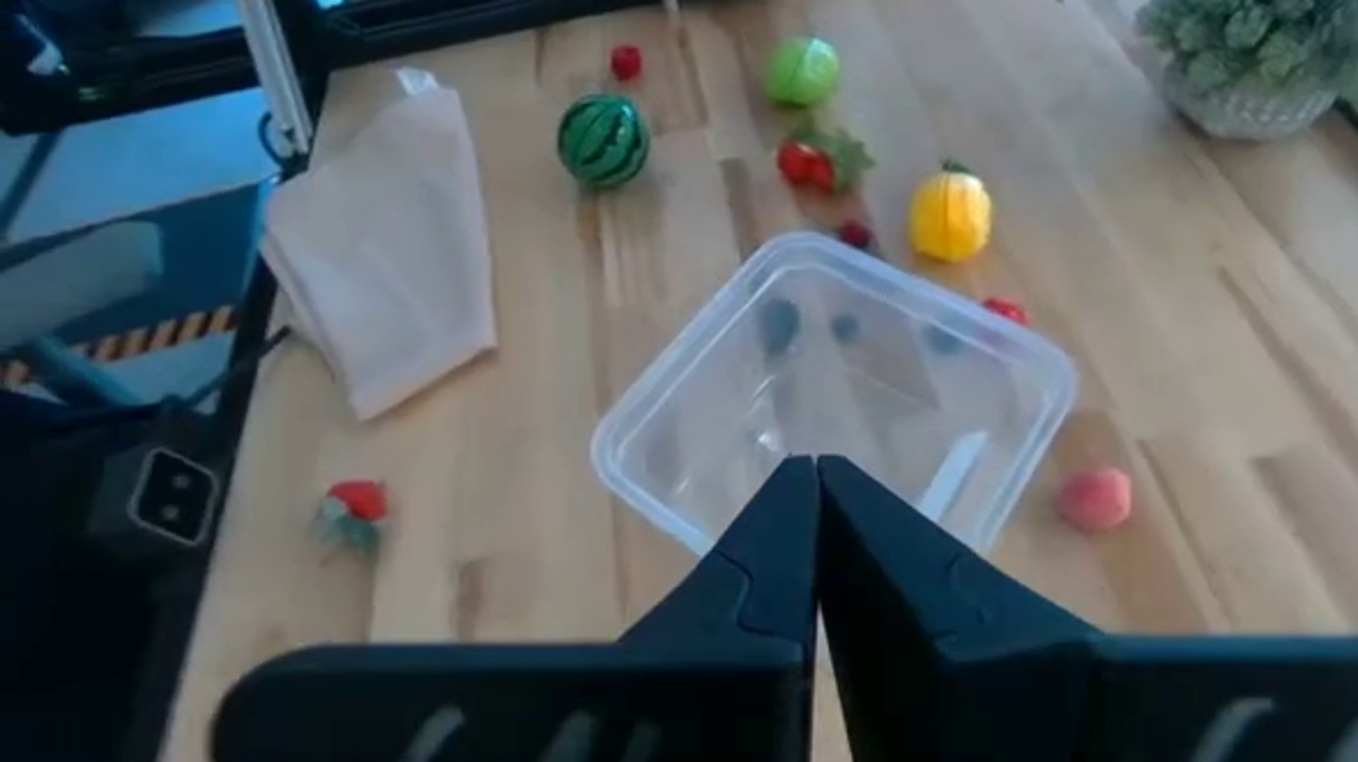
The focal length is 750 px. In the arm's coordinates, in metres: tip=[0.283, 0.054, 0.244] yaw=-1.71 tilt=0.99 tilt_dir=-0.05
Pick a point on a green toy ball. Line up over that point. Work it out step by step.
Green toy ball: pixel (601, 130)
Going straight down, the gripper lands at: (852, 753)
Gap right in the image: about -0.134 m
Gap up in the image: about 0.363 m
Image right, in the arm's axes = (cos(yaw), sin(yaw)) = (cos(-1.71), sin(-1.71)) = (-0.139, -0.990)
Image up, in the arm's axes = (-sin(yaw), cos(yaw)) = (0.990, -0.139)
Move = gap right * image right + gap up * image up = -0.134 * (-0.139, -0.990) + 0.363 * (0.990, -0.139) = (0.378, 0.082) m
Goal = tip + move = (0.283, 0.054) + (0.378, 0.082) = (0.661, 0.136) m
Length of the move = sqrt(0.378^2 + 0.082^2) = 0.387 m
Lined up before the move (within 0.02 m)? 0.387 >= 0.02, so no
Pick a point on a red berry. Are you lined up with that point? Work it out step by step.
Red berry: pixel (360, 493)
Going straight down, the gripper lands at: (852, 753)
Gap right in the image: about -0.247 m
Gap up in the image: about 0.123 m
Image right, in the arm's axes = (cos(yaw), sin(yaw)) = (cos(-1.71), sin(-1.71)) = (-0.139, -0.990)
Image up, in the arm's axes = (-sin(yaw), cos(yaw)) = (0.990, -0.139)
Move = gap right * image right + gap up * image up = -0.247 * (-0.139, -0.990) + 0.123 * (0.990, -0.139) = (0.156, 0.227) m
Goal = tip + move = (0.283, 0.054) + (0.156, 0.227) = (0.439, 0.281) m
Length of the move = sqrt(0.156^2 + 0.227^2) = 0.275 m
Lined up (within 0.02 m)? 0.275 >= 0.02, so no
